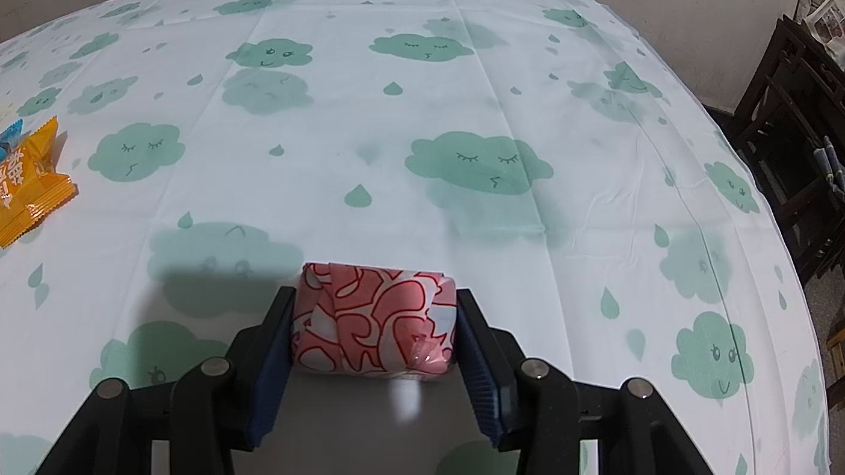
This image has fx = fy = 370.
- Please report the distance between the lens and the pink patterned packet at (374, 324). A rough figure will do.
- ~10 cm.
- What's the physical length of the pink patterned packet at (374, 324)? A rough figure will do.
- ~5 cm.
